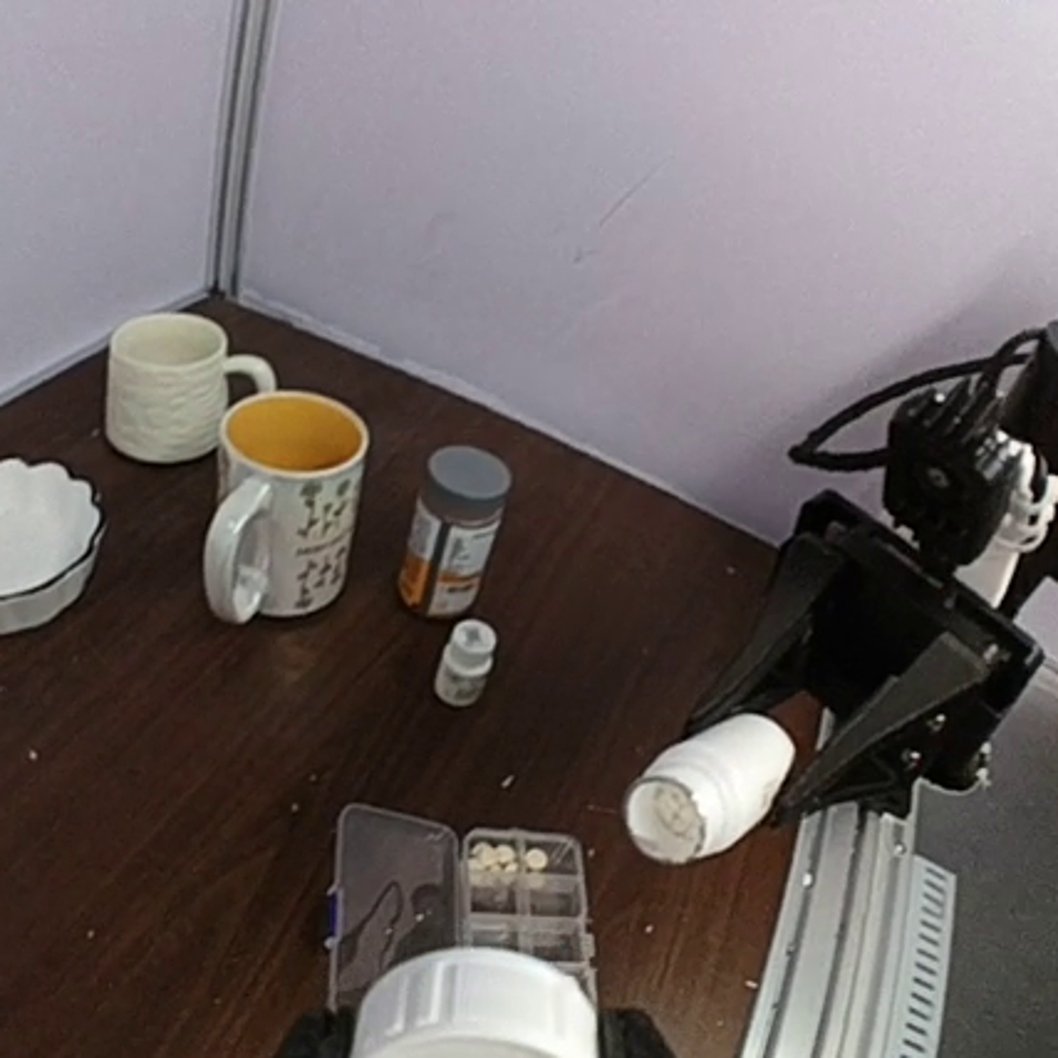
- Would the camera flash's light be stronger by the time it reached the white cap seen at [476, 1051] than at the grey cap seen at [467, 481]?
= yes
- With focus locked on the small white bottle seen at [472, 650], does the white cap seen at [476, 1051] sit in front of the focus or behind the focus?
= in front of the focus
